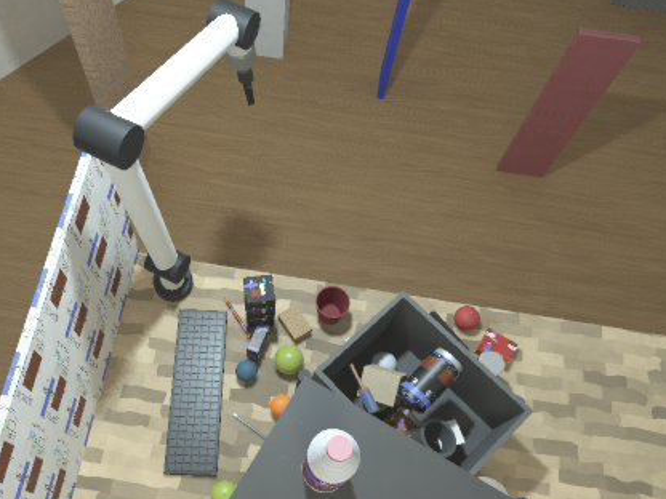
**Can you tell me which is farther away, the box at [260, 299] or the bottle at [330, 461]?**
the box

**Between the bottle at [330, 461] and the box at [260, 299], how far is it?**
81 centimeters

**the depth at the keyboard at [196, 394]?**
157 centimeters

